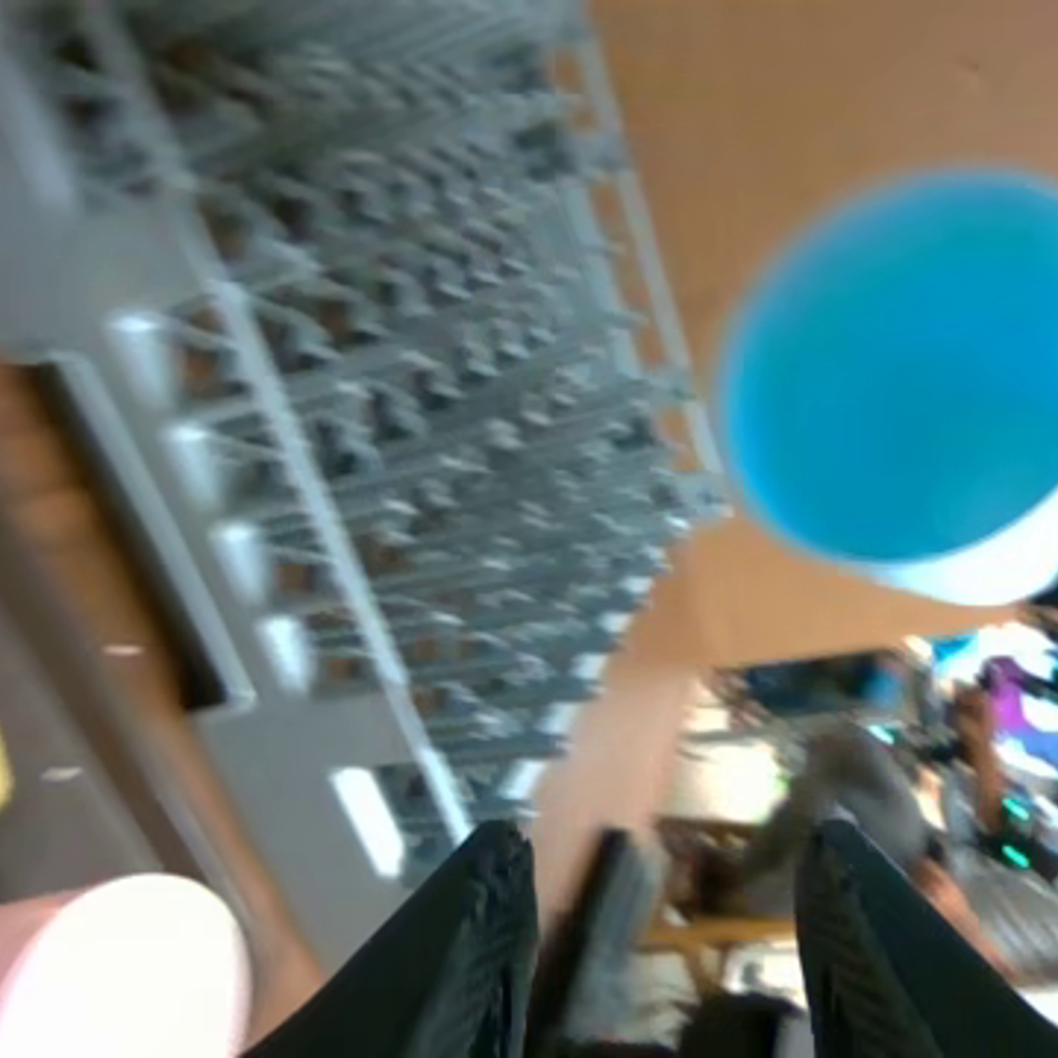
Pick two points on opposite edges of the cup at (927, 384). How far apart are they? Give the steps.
Physical size ≈ 8.3 cm
Edge pixels: (878, 581), (981, 170)
Size in pixels = √((981 - 878)² + (581 - 170)²) = 424 px
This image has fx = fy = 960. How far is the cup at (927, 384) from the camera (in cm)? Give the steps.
Depth = focal length · physical size / size in pixels = 960 · 8.3 / 424 = 18.8 cm
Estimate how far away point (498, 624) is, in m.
0.591
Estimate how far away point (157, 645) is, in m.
0.381
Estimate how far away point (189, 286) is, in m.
0.312
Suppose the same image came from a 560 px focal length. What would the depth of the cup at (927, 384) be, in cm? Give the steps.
Depth = focal length · physical size / size in pixels = 560 · 8.3 / 424 = 11.0 cm
